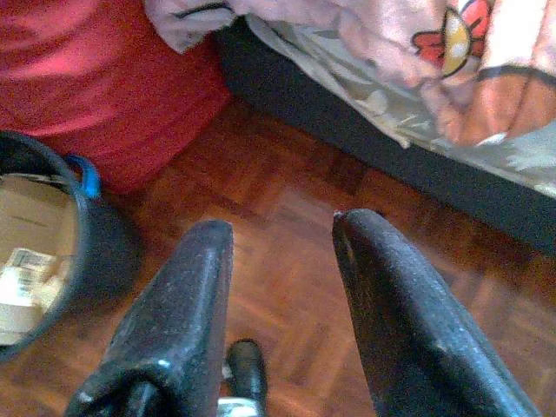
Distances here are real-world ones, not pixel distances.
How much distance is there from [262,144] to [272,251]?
0.744 ft

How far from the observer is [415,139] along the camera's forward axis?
468mm

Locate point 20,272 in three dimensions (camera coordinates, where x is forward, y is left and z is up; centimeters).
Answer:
(52.4, 39.0, -10.1)

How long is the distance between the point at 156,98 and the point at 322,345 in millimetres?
521

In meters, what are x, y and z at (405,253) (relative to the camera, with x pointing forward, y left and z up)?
(0.070, -0.026, -0.010)

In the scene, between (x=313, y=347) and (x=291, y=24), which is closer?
(x=291, y=24)

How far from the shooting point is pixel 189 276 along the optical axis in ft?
0.218

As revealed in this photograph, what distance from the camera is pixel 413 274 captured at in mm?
64

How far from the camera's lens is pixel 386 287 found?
66 mm

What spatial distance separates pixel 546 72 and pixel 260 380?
0.572 metres

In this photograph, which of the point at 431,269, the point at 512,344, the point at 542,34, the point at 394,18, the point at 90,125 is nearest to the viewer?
the point at 431,269

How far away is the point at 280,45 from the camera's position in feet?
1.444

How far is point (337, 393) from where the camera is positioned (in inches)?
24.84

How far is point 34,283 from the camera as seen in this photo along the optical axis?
1.732 feet

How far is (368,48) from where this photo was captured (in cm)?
33.1

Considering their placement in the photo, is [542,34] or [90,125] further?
[90,125]

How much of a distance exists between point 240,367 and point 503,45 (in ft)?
1.884

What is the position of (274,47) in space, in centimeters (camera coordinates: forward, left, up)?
(44.9, 0.2, 20.6)

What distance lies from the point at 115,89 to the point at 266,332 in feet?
1.583

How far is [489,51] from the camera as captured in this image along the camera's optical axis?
0.263 meters

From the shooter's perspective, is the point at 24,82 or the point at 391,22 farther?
the point at 24,82

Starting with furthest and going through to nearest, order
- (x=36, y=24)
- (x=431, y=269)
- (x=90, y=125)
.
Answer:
(x=90, y=125)
(x=36, y=24)
(x=431, y=269)

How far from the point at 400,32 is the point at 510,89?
0.102m
